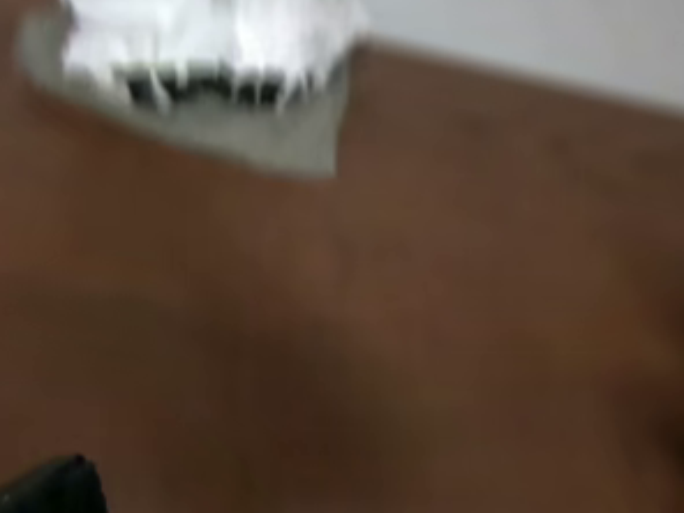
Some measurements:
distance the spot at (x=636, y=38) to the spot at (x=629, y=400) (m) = 0.403
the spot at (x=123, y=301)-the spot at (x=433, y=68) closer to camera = spot at (x=123, y=301)
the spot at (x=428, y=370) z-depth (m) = 0.561
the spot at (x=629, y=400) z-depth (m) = 0.572
